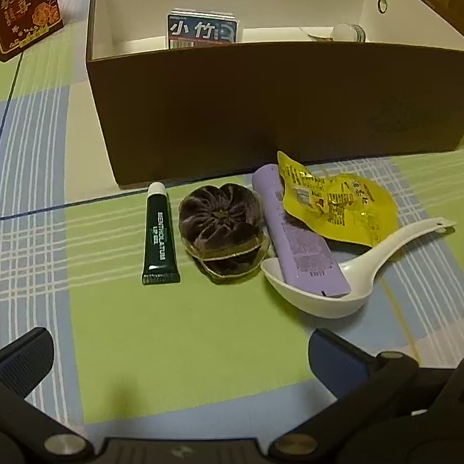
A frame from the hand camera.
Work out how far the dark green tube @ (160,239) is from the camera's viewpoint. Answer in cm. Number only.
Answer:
27.4
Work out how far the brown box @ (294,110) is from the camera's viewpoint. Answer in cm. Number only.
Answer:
26.7
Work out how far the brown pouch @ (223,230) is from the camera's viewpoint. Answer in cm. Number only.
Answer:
24.6
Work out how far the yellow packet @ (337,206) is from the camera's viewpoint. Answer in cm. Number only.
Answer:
26.8
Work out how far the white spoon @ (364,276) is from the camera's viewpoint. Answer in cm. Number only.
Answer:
23.7
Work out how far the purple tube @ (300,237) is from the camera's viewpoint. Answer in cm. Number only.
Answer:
25.0
